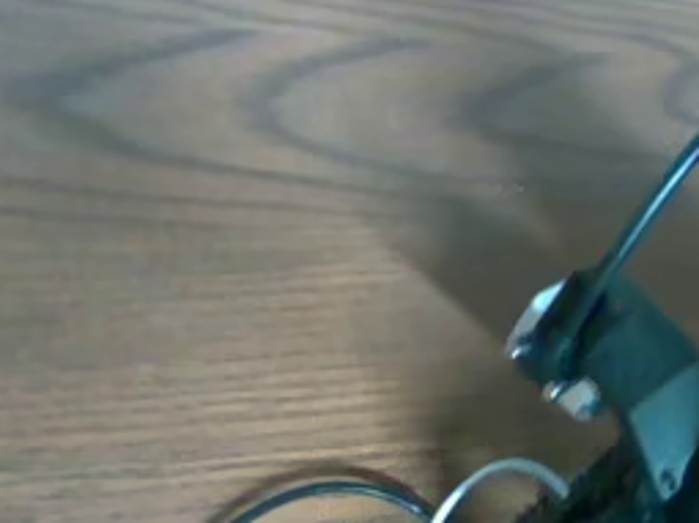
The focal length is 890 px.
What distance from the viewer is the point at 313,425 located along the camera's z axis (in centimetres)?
36.4

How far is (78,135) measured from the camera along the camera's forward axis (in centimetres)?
37.7

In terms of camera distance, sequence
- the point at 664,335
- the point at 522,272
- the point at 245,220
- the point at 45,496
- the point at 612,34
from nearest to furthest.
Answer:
the point at 664,335 → the point at 45,496 → the point at 245,220 → the point at 522,272 → the point at 612,34

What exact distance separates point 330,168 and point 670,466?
0.209m

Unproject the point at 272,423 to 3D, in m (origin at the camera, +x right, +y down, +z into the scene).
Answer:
(-0.031, 0.066, 0.359)

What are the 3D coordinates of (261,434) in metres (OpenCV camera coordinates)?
(-0.035, 0.069, 0.356)

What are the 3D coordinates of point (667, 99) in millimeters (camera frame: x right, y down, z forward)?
(181, -92, 502)

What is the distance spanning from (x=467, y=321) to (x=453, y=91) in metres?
0.122

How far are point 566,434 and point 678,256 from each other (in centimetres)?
12.8

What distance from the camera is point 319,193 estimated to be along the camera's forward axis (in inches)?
15.96

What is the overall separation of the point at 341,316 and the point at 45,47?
0.167 meters

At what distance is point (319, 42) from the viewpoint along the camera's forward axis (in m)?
0.435

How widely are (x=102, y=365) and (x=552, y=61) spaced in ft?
0.939

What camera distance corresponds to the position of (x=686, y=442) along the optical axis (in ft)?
0.889

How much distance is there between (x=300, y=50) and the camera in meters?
0.429

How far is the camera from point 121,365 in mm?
348

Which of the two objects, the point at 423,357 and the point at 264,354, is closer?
the point at 264,354

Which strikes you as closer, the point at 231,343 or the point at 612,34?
the point at 231,343

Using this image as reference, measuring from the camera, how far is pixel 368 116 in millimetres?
429

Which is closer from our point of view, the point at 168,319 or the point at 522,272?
the point at 168,319

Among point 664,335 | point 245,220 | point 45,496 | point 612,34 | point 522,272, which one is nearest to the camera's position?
point 664,335

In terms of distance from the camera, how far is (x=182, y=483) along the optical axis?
339mm

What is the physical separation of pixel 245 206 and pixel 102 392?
0.101 metres
